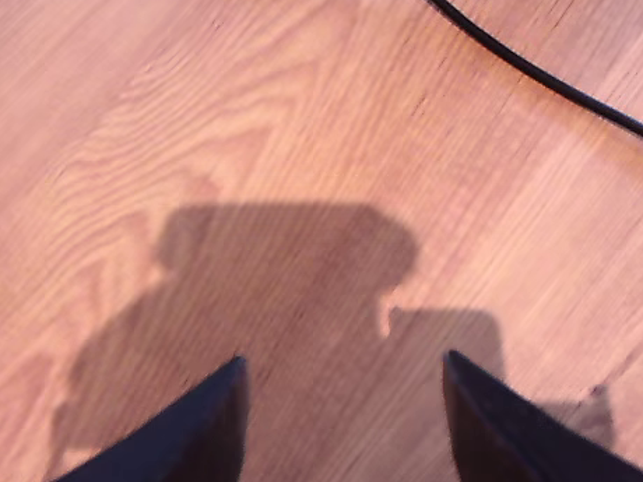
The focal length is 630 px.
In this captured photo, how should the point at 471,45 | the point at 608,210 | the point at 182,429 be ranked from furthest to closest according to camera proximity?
the point at 471,45 → the point at 608,210 → the point at 182,429

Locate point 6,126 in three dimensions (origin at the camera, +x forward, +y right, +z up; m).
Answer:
(0.268, -0.132, 0.048)

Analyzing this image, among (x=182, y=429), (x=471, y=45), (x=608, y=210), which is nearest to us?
(x=182, y=429)

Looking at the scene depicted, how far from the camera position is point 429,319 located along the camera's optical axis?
224 millimetres

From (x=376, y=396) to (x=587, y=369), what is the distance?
0.235 ft

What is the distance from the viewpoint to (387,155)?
24.4 centimetres

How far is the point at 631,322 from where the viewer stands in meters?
0.215

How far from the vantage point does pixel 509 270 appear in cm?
22.5

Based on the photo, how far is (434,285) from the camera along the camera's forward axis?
8.94 inches

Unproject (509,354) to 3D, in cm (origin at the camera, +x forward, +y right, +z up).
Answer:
(21.7, 6.5, -3.9)

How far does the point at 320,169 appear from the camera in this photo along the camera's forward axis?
0.805 feet

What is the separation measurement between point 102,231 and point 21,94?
7.6 cm

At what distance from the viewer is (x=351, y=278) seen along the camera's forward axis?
23.2 centimetres

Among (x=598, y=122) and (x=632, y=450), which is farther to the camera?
(x=598, y=122)

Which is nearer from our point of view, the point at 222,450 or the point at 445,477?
the point at 222,450

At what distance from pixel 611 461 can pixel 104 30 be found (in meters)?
0.262

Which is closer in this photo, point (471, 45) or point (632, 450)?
point (632, 450)

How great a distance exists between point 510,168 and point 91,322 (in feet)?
0.550

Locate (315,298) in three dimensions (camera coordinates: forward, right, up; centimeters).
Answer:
(23.1, -0.2, -2.1)

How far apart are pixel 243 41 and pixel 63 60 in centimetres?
7.9

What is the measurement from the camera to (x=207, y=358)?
23.0 centimetres

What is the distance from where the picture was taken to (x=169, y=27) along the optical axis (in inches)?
10.72

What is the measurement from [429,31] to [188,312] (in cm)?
14.7
